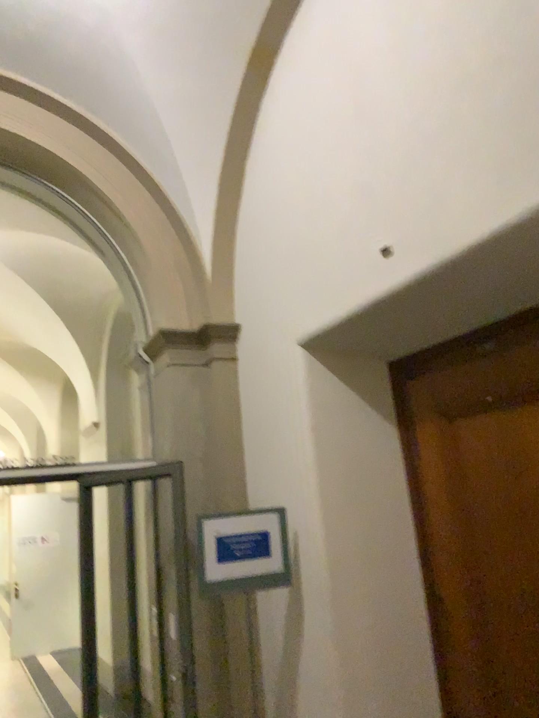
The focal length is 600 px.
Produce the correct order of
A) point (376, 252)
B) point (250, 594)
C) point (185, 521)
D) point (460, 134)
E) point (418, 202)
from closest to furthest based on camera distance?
point (460, 134) < point (418, 202) < point (376, 252) < point (250, 594) < point (185, 521)

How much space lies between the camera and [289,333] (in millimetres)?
3447

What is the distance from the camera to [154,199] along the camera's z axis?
421 cm

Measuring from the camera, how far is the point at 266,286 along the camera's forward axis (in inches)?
149

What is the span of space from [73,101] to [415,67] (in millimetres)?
2375

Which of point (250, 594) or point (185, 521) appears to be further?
point (185, 521)

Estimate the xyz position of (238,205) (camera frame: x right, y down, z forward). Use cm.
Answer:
(-20, -100, 407)

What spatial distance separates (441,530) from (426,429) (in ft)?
1.69

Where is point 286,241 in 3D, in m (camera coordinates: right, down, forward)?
(0.11, -0.66, 3.56)

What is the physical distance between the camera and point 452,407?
3.01 metres

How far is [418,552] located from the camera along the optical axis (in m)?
3.13

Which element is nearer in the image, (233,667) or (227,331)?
(233,667)

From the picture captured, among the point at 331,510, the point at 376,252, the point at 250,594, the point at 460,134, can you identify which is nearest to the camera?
the point at 460,134

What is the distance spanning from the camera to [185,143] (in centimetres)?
384

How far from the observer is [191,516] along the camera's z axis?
3902mm

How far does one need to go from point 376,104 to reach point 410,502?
2.02m

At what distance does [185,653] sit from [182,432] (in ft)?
4.44

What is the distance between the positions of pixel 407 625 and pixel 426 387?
3.98 ft

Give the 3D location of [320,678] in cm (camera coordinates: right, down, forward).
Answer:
(26, 164, 300)

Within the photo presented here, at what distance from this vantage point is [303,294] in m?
3.32

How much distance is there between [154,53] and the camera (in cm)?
348

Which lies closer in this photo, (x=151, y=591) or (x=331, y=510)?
(x=331, y=510)

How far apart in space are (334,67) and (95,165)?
1.82 m
